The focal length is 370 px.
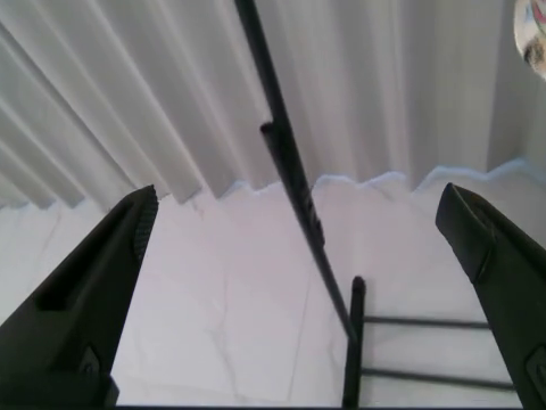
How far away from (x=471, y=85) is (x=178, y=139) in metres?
0.978

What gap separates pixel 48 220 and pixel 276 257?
1241mm

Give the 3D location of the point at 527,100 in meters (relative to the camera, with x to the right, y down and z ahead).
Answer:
(0.719, -0.295, 1.045)

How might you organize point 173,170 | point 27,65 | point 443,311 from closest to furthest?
point 443,311 < point 27,65 < point 173,170

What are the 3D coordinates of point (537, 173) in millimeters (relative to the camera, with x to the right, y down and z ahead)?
(848, -100, 1185)

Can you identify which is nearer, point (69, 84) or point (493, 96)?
point (493, 96)

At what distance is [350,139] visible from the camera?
4.175ft

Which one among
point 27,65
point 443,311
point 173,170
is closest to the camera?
point 443,311

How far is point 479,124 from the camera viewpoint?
44.27 inches

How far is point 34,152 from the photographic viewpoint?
5.316 ft

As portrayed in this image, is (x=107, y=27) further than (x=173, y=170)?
No

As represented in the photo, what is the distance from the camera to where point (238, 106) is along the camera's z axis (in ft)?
4.112

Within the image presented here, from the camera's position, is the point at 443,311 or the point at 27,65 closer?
the point at 443,311

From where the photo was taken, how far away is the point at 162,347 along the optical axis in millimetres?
1175

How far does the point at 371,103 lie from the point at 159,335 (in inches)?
40.05

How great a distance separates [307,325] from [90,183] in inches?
45.41

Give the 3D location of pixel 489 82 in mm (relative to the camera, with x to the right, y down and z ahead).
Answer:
(594, -336, 1013)

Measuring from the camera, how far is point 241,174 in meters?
1.537

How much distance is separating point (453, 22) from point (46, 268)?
5.761 feet

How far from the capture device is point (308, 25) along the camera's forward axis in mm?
1014

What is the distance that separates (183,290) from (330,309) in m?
0.525

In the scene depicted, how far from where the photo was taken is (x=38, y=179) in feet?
5.612

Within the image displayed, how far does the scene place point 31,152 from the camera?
1.620 m
